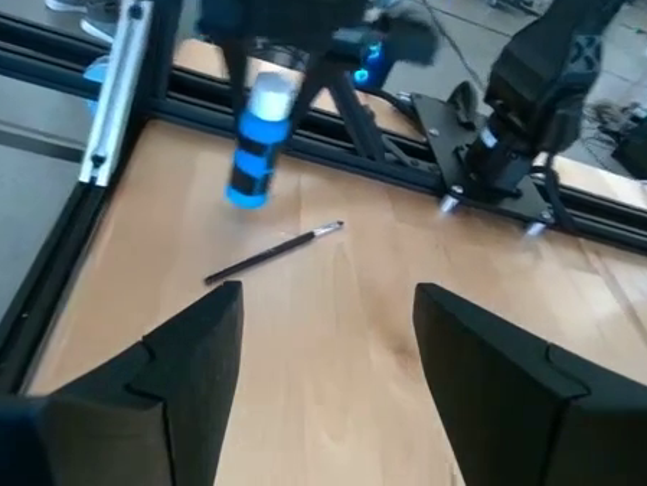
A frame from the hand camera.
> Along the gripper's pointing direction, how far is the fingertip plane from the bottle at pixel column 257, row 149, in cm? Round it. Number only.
22
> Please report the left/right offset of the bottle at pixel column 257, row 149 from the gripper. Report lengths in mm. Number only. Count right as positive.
-33
